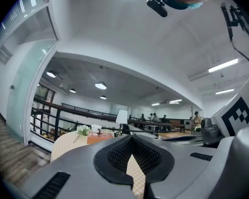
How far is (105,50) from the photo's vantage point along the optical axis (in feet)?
4.64

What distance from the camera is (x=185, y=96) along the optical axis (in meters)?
2.15

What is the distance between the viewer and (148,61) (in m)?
1.77

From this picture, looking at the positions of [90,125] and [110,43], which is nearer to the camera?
[90,125]

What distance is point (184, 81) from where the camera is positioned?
94.87 inches

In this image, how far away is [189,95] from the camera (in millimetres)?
2294

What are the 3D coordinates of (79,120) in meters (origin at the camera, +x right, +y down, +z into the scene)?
(-4.098, 1.850, 5.229)

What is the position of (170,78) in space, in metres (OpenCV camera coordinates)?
(1.611, -0.766, 1.978)

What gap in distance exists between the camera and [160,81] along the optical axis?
1.75m

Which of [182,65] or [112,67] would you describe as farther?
[182,65]

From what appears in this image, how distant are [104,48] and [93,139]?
1.91 meters

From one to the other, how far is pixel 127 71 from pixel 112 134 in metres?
1.44

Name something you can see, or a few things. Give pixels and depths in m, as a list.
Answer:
- tray (98, 139): 0.511 m

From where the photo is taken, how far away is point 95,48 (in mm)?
1341

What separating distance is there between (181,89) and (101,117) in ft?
9.68

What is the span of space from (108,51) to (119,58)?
34.0cm

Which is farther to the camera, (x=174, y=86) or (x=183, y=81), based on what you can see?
(x=183, y=81)

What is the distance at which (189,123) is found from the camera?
1.98 metres
